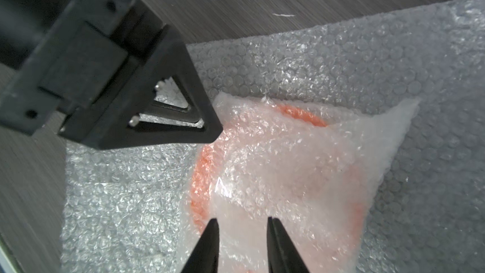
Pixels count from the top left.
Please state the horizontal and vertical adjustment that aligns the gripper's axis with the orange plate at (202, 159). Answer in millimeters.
It's 45 mm to the left and 21 mm down.
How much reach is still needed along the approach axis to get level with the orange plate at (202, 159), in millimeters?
About 75 mm, forward only.
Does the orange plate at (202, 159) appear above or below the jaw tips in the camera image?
In the camera image, the orange plate at (202, 159) is above the jaw tips.
